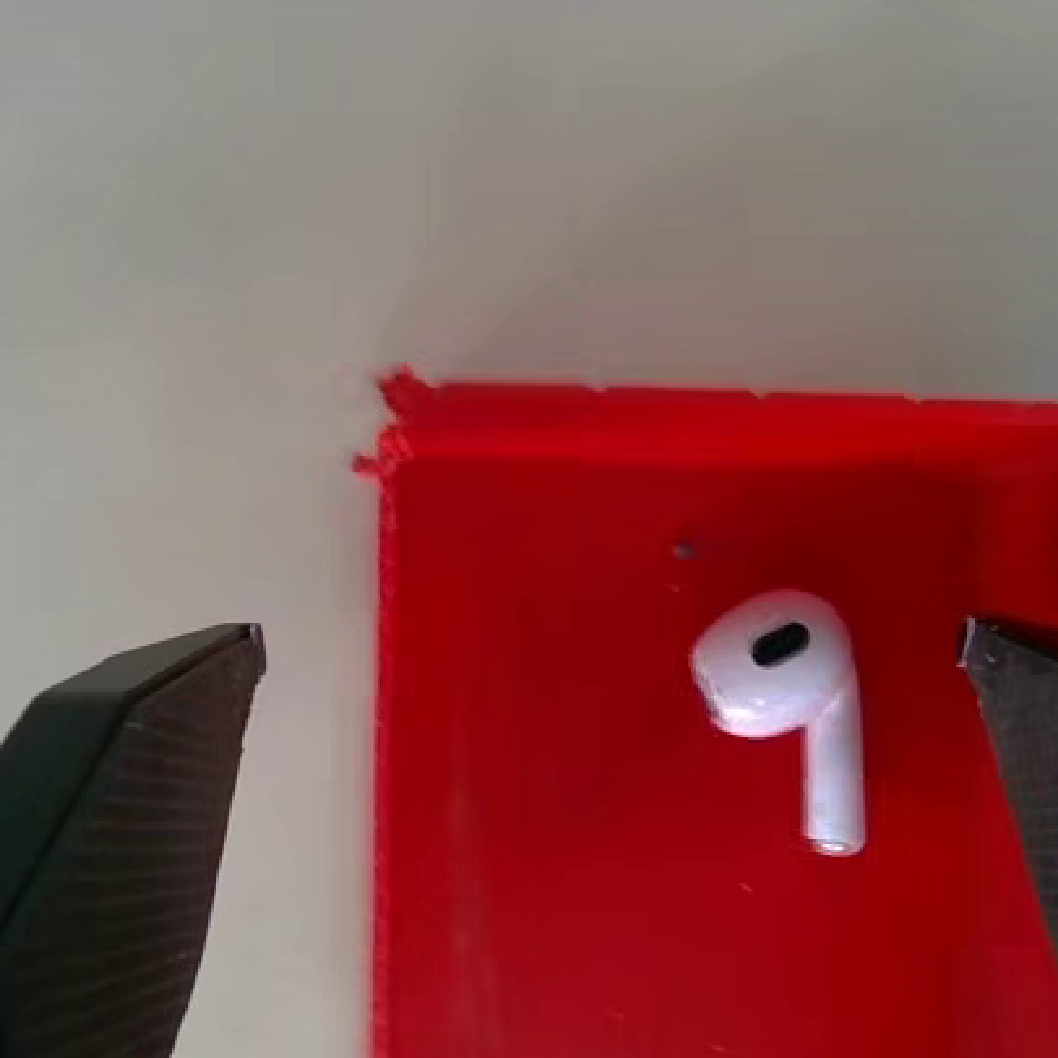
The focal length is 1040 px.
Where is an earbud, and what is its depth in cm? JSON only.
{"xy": [775, 660], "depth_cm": 11.6}
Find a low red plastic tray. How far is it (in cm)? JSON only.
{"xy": [637, 994], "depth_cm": 12.2}
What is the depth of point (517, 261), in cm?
13.1
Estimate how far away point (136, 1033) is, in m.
0.072
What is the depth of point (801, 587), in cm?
12.9
